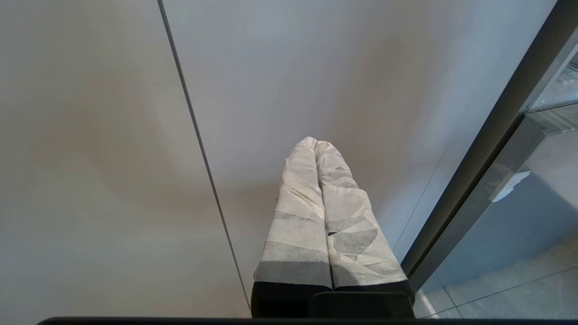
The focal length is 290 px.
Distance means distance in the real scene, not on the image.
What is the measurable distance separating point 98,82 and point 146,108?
0.181 ft

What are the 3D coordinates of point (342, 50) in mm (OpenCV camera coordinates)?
(68, -148, 378)

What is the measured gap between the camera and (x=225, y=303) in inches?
32.87

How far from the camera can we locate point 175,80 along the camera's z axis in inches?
13.48

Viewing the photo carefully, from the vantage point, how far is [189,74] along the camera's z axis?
34.3 centimetres

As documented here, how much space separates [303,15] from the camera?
334mm

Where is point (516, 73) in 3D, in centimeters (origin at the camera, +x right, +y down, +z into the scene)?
(40.2, -16.1, 51.3)

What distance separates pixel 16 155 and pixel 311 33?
1.266 feet

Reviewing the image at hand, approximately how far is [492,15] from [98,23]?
1.635 ft

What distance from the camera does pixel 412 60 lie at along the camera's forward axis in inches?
16.73

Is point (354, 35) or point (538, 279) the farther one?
point (538, 279)

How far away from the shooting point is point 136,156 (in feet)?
1.317

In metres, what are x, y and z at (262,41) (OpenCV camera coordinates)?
(-0.031, -0.143, 0.340)

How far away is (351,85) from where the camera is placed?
1.386 feet

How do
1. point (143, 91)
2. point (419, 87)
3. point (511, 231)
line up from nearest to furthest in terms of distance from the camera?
point (143, 91) < point (419, 87) < point (511, 231)

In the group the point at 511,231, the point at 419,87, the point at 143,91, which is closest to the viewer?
the point at 143,91

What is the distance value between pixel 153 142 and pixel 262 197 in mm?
219

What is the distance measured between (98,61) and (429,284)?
1090 mm

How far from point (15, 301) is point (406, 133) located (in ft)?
2.607

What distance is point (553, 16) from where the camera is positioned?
44.6cm

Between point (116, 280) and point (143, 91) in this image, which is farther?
point (116, 280)

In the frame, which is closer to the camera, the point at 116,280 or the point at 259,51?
the point at 259,51

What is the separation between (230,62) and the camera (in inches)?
13.66
